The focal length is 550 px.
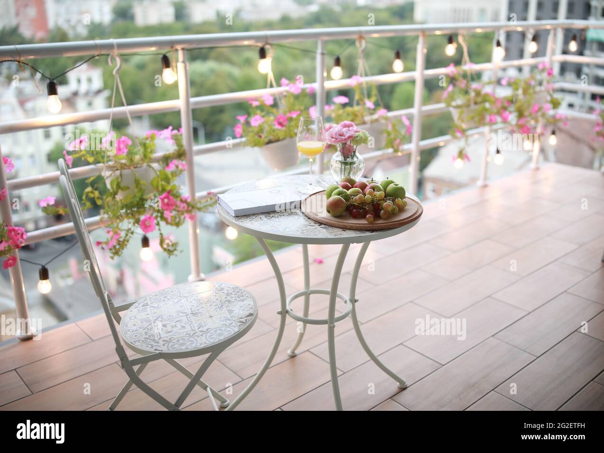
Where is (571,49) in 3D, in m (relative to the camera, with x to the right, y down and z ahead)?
(2.13, -1.40, 4.38)

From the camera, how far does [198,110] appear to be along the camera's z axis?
17727 mm

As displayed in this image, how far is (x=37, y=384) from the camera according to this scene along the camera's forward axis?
83.8 inches

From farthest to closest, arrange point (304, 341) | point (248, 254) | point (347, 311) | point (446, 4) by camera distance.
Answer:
point (248, 254), point (446, 4), point (304, 341), point (347, 311)

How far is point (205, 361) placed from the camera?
62.9 inches

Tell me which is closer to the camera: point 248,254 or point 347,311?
point 347,311

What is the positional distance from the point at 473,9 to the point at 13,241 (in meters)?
14.9

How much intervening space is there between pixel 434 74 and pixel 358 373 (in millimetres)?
2465

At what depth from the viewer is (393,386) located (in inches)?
82.4

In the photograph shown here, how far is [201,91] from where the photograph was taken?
15603mm

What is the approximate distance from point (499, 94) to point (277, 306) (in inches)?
102

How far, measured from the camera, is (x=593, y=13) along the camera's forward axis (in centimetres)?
603

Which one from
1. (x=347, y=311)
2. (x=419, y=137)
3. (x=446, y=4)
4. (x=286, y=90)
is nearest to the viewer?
(x=347, y=311)

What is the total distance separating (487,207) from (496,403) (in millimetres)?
2206

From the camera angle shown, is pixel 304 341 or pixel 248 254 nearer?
pixel 304 341

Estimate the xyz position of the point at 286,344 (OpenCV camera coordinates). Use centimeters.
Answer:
(-7, 51, 237)

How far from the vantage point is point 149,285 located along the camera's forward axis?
690 inches

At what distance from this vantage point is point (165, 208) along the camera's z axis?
251cm

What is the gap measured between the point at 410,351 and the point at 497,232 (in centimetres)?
153

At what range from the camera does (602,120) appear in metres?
4.48

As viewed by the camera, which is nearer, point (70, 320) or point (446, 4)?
point (70, 320)

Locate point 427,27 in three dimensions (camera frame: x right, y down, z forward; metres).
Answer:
(0.79, -1.25, 3.49)
